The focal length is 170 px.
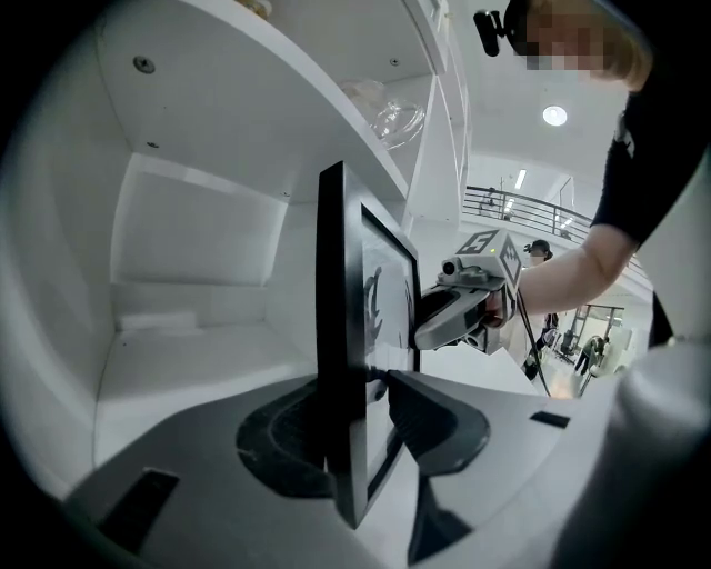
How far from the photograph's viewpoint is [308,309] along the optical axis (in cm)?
24.0

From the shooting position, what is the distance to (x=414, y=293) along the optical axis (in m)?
0.170

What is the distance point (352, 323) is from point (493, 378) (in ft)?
1.920

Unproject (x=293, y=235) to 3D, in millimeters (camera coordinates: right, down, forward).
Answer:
(-108, -89, 265)

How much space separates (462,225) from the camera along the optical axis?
11.809 feet

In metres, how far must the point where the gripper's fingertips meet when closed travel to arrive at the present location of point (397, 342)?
0.031

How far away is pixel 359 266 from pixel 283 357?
0.675 feet

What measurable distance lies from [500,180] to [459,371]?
5.581 meters

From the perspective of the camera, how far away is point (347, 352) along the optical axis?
0.073 meters

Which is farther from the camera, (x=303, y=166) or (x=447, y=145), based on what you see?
(x=447, y=145)

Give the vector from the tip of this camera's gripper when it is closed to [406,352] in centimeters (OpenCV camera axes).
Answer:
(3.5, 0.5, 3.2)

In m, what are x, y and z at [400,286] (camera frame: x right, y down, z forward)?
(0.036, -0.001, 0.141)

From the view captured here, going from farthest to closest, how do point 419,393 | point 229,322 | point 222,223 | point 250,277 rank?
1. point 250,277
2. point 229,322
3. point 222,223
4. point 419,393

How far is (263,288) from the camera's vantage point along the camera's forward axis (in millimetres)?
301

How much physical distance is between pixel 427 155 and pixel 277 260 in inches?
17.96

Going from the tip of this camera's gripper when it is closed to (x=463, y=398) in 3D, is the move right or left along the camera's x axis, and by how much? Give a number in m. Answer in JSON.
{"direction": "right", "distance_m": 0.040}

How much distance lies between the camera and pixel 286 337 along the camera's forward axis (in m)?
0.271

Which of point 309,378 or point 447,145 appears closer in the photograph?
point 309,378

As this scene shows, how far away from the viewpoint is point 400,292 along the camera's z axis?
0.459 ft

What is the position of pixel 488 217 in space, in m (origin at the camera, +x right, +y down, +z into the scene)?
(3.197, -1.744, 3.343)

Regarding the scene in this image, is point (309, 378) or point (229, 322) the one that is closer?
point (309, 378)

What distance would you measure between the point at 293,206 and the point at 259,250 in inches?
4.07

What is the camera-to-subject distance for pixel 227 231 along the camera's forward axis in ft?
0.734

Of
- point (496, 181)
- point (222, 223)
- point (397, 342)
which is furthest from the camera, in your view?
point (496, 181)

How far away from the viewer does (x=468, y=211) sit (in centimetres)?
388.0

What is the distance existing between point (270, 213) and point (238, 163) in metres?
0.142

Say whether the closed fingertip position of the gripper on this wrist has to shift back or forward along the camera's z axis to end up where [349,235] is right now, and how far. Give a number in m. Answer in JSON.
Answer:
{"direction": "back", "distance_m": 0.031}
